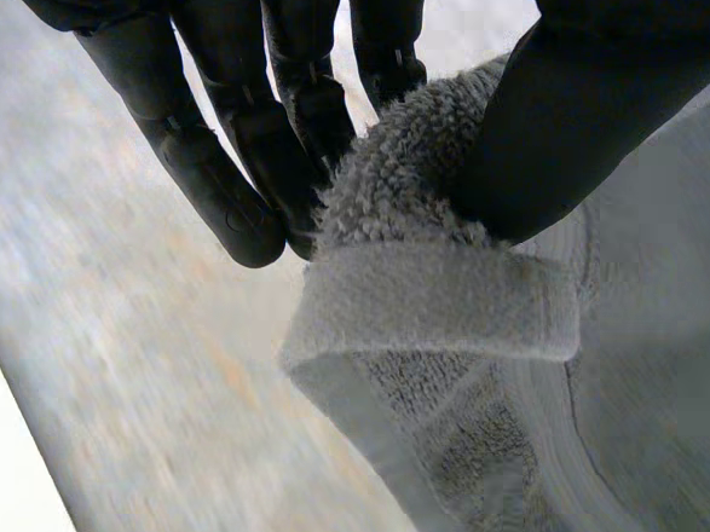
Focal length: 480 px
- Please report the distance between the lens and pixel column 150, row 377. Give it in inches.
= 20.6
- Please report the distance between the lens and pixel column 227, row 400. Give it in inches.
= 20.0
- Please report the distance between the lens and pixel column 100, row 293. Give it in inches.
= 21.7
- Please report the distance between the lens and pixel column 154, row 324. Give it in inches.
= 21.1
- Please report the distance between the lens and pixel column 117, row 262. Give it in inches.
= 21.8
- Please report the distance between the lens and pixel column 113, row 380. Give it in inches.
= 20.8
